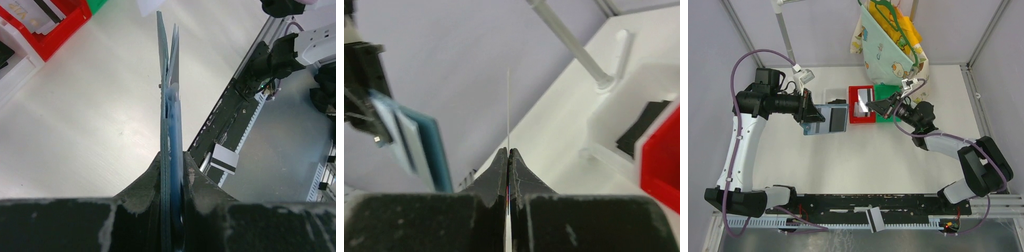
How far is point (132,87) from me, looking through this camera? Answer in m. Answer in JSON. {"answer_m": 0.462}
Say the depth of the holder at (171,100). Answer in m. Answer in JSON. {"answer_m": 0.114}
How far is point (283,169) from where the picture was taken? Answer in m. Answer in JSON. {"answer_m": 0.671}
